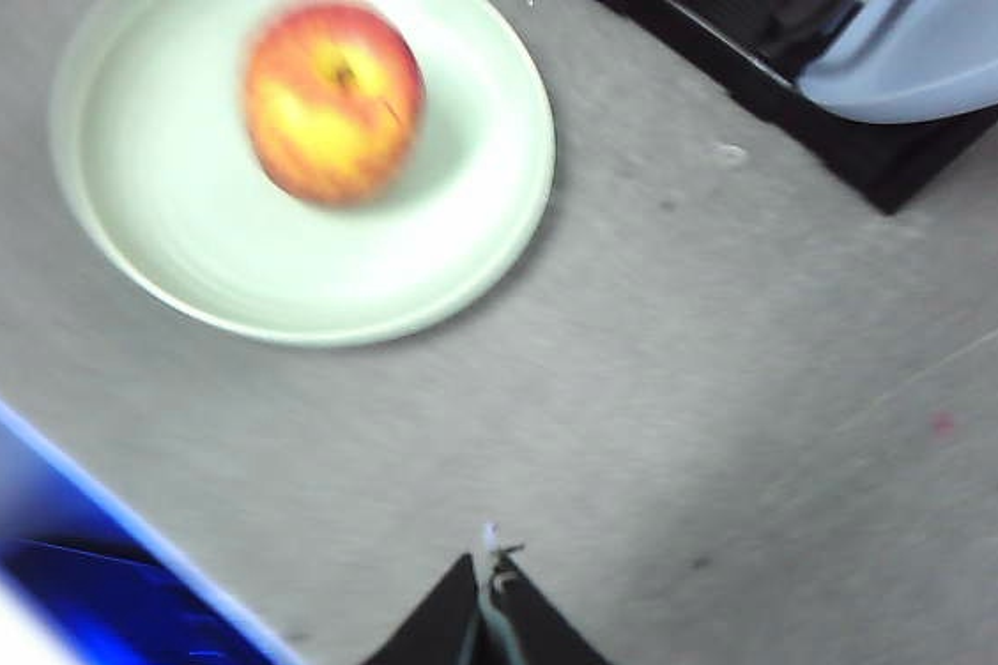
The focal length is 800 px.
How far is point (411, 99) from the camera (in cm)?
30.4
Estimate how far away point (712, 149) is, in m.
0.386
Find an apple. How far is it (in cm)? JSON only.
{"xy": [333, 99], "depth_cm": 28.9}
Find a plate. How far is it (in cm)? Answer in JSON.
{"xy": [439, 232], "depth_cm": 35.4}
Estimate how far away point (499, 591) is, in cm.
11.3
